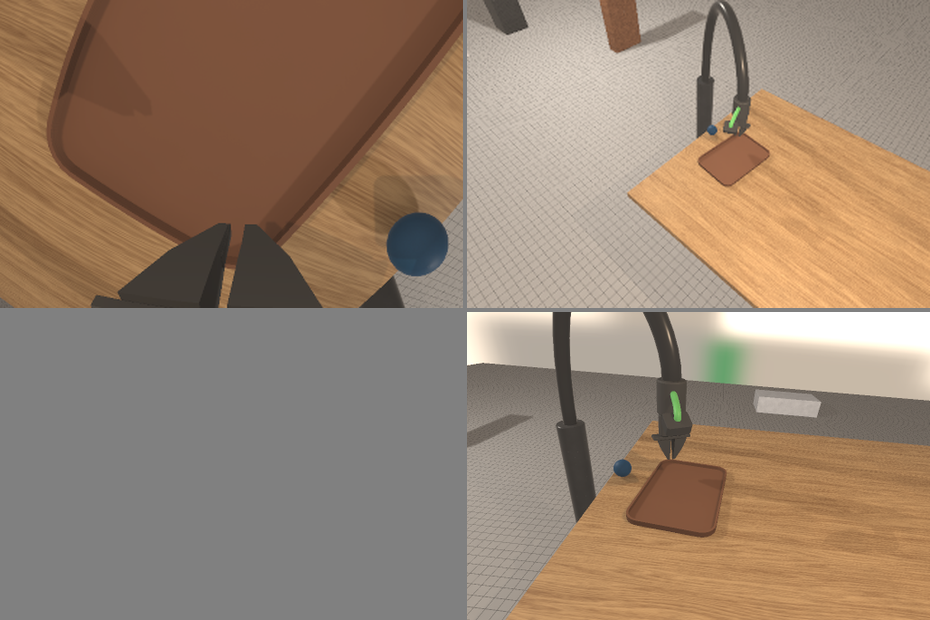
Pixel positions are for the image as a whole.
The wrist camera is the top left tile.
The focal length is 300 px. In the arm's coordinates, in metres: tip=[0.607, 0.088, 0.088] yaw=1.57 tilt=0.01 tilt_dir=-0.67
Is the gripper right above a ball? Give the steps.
Ball: at (418, 243)
Where the gripper would land: (247, 184)
Gap right in the picture ~ 0.103 m
Gap up in the picture ~ -0.020 m
Picture right, in the arm's axes = (cos(yaw), sin(yaw)) = (cos(1.57), sin(1.57)) = (0.001, 1.000)
Picture up, in the arm's axes = (-sin(yaw), cos(yaw)) = (-1.000, 0.001)
Move = gap right * picture right + gap up * picture up = 0.103 * (0.001, 1.000) + (-0.020) * (-1.000, 0.001) = (0.020, 0.103) m
New position = tip + move = (0.607, 0.088) + (0.020, 0.103) = (0.627, 0.191) m
Length of the move = sqrt(0.020**2 + 0.103**2) = 0.105 m
Lined up (within 0.02 m)? 0.105 >= 0.02, so no
